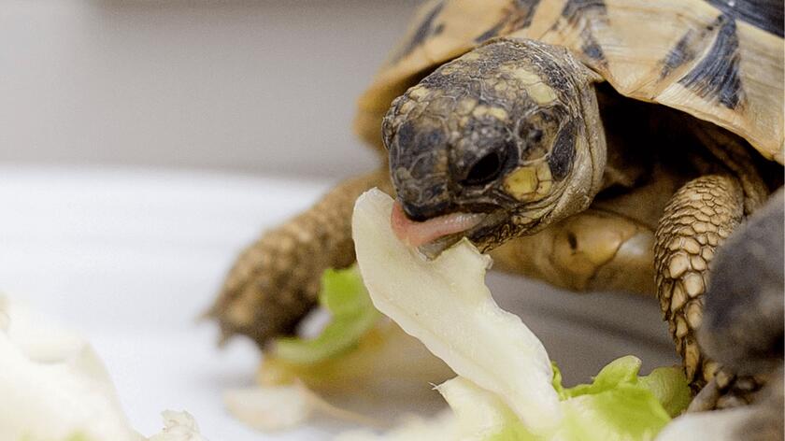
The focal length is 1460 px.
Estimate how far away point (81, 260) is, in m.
0.309
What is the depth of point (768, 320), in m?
0.147
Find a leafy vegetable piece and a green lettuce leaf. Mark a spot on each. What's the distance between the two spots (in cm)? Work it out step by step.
Leafy vegetable piece: at (453, 313), depth ≈ 18.0 cm
Green lettuce leaf: at (341, 322), depth ≈ 25.8 cm
Offset in the image plane ≈ 1.8 cm
Depth offset = 25.8 − 18.0 = 7.8 cm
Straight-line distance = √(offset in the image plane² + depth offset²) = √(1.8² + 7.8²) = 8.0 cm
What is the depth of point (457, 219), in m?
0.182
